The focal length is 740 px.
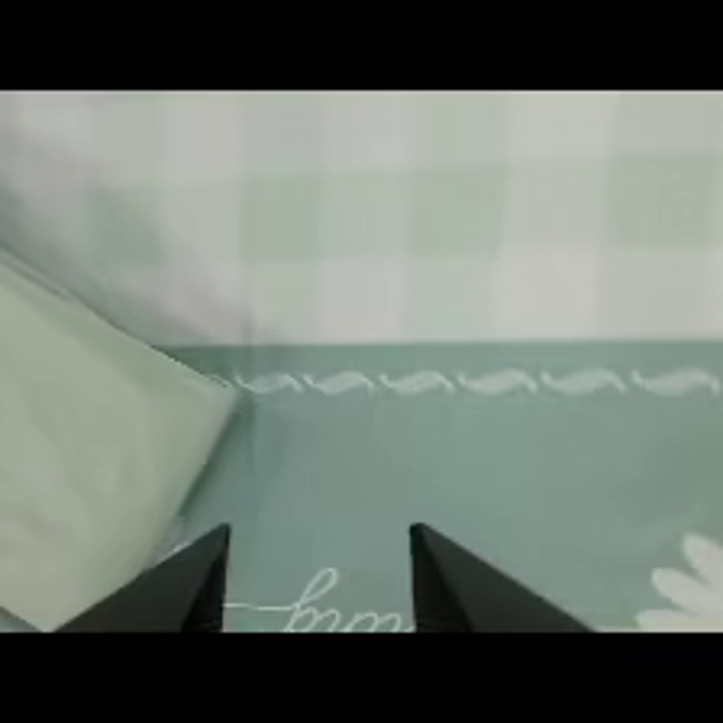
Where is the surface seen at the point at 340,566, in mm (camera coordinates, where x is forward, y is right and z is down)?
(372, 13, 83)

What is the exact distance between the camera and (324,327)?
0.356m

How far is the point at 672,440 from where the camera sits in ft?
1.046

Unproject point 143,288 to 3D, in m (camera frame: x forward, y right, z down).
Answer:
(0.380, -0.087, -0.058)

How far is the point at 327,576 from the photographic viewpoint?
0.375 m

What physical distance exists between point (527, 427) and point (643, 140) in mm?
129

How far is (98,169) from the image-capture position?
0.376 m

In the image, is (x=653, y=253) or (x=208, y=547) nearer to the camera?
(x=208, y=547)

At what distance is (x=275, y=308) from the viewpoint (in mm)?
361

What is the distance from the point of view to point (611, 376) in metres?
0.322

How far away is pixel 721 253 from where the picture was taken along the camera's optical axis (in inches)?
11.98

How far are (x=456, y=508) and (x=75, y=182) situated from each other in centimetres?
25.2

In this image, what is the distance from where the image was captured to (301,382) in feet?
1.191

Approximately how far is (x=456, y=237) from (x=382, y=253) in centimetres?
3.4

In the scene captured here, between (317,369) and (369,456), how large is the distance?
0.162 ft

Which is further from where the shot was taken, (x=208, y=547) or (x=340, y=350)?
(x=340, y=350)

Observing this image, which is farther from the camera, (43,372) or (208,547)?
(43,372)

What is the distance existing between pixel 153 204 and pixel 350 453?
0.158m

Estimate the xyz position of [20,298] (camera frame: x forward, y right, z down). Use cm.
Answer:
(39.8, -15.7, -5.5)

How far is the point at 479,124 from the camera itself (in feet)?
1.058

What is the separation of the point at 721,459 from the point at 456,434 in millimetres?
111
